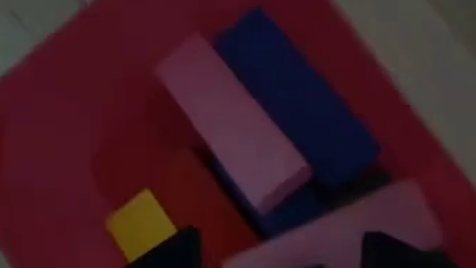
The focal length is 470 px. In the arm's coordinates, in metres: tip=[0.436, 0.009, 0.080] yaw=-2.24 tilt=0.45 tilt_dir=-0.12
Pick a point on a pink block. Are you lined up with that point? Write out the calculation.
Pink block: at (332, 251)
Spot straight below the gripper: (311, 224)
Gap right in the image ≈ 0.007 m
Gap up in the image ≈ -0.009 m
Image right, in the arm's axes = (cos(yaw), sin(yaw)) = (cos(-2.24), sin(-2.24)) = (-0.620, -0.784)
Image up, in the arm's axes = (-sin(yaw), cos(yaw)) = (0.784, -0.620)
Move = gap right * image right + gap up * image up = 0.007 * (-0.620, -0.784) + (-0.009) * (0.784, -0.620) = (-0.011, 0.000) m
New position = tip + move = (0.436, 0.009) + (-0.011, 0.000) = (0.425, 0.009) m
Length of the move = sqrt((-0.011)^2 + 0.000^2) = 0.011 m
Lined up (within 0.02 m)? 0.011 < 0.02, so yes
